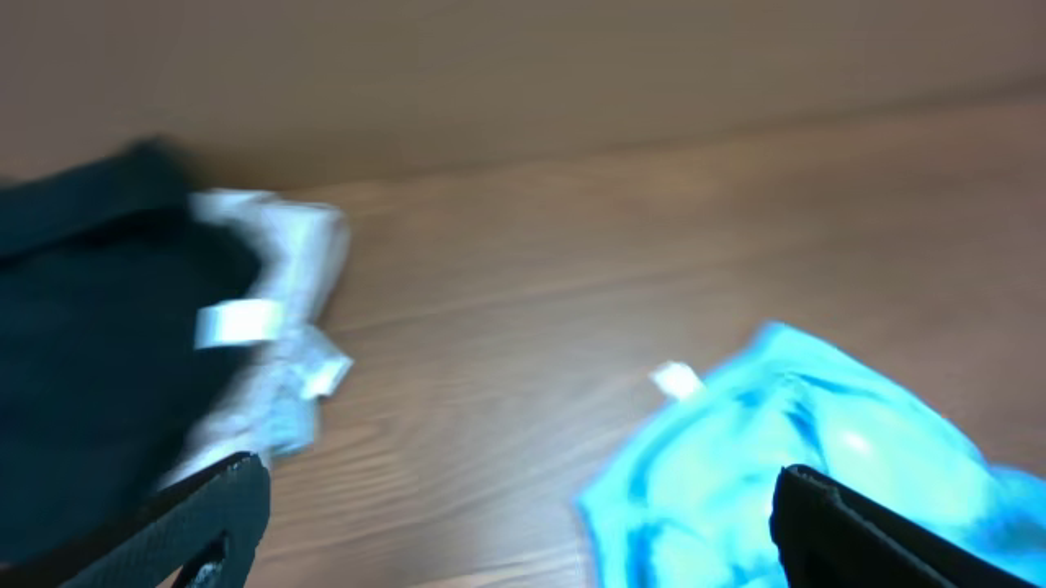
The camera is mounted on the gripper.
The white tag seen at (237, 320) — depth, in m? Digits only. 0.34
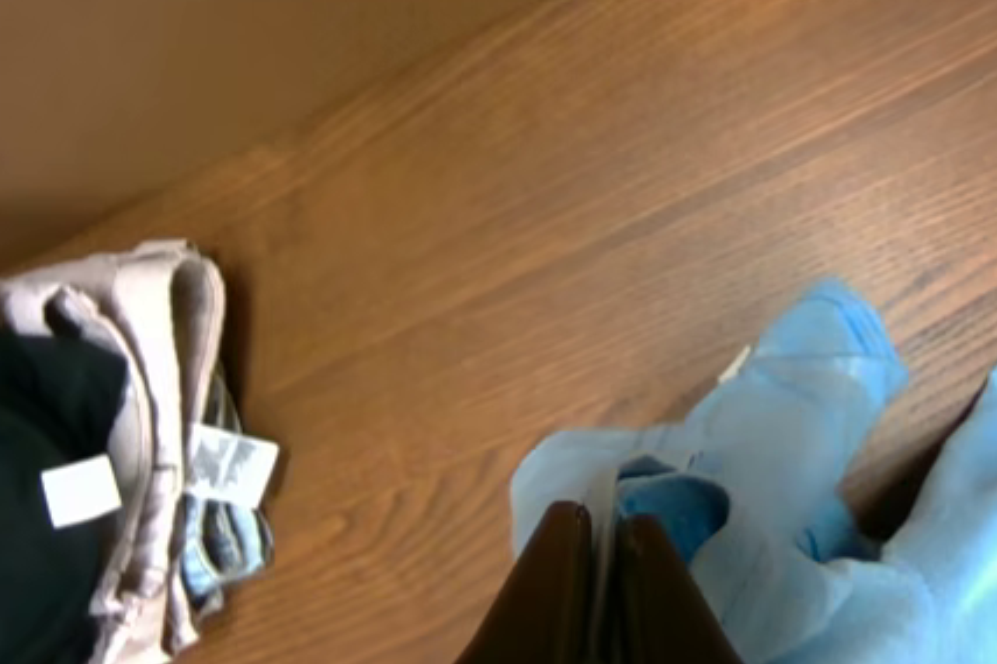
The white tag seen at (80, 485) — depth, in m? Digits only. 0.36
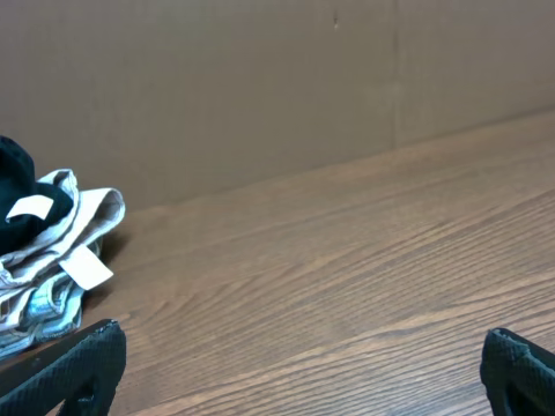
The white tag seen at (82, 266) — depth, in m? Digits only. 0.40
